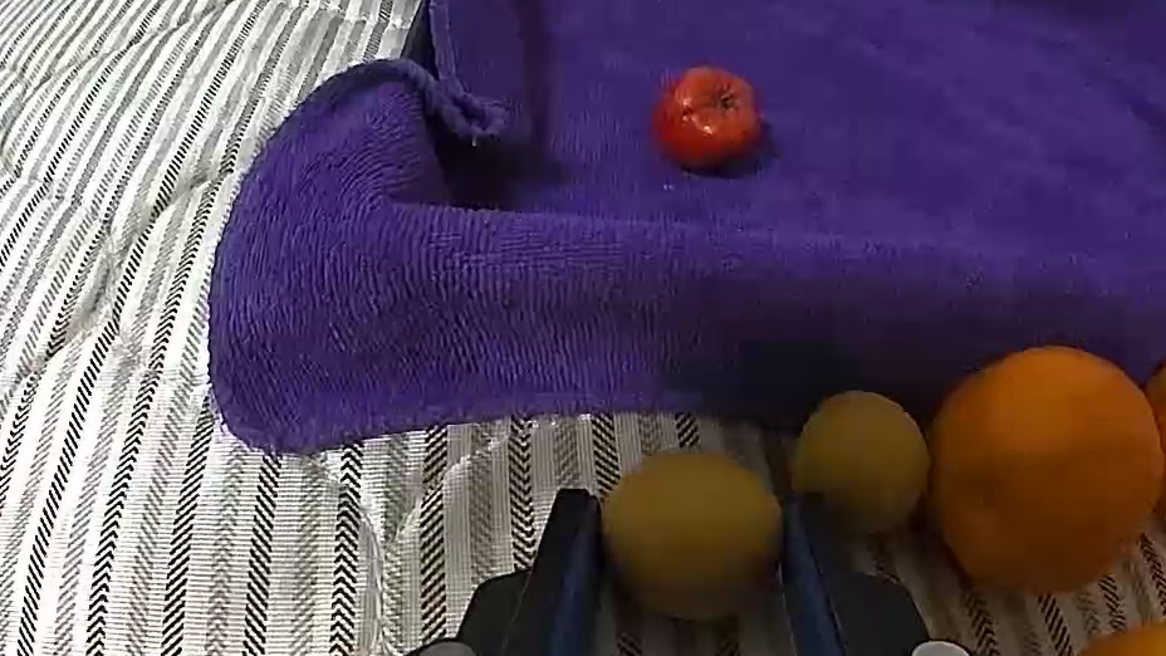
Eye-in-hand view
Query: To push the large orange seen at (1046,466) off the farther of the photo's left and right edges, which side of it do I poke, left or right?
Options: right | left
Result: right
Query: When the yellow-green fruit seen at (691,535) is spotted before the large orange seen at (1046,466) during a straight side-to-side glance across the photo, toward which side, right or left, is the glance moving?
Options: left | right
Result: right
Query: A caption banner slides in from one edge of the photo. From which edge, bottom or top, must it come to cover the small red fruit seen at (706,117) before the large orange seen at (1046,466)?
Options: bottom | top
Result: top
Query: Does the yellow-green fruit seen at (691,535) fall short of being as far from the camera as the small red fruit seen at (706,117)?
Options: yes | no
Result: yes
Query: Suppose the image is rotated 180 degrees. Which of the large orange seen at (1046,466) or the small red fruit seen at (706,117) would end up nearer the bottom edge?
Options: the large orange | the small red fruit
Result: the small red fruit
Query: Is `depth(the yellow-green fruit seen at (691,535)) - depth(the small red fruit seen at (706,117))` positive or negative?
Options: positive | negative
Result: negative
